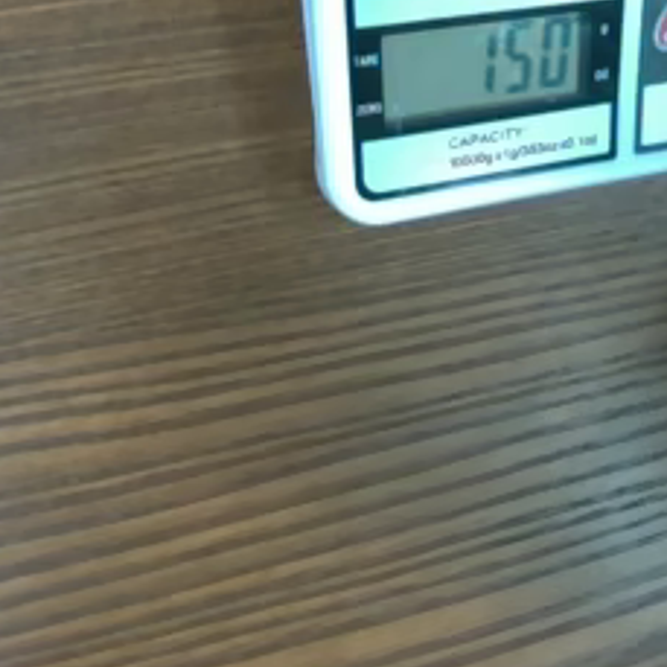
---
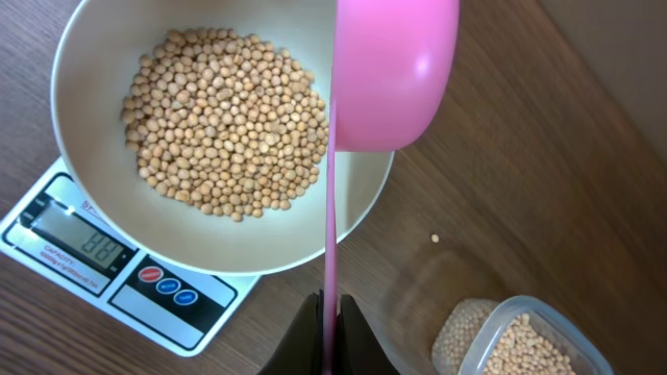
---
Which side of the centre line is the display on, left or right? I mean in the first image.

right

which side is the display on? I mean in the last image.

left

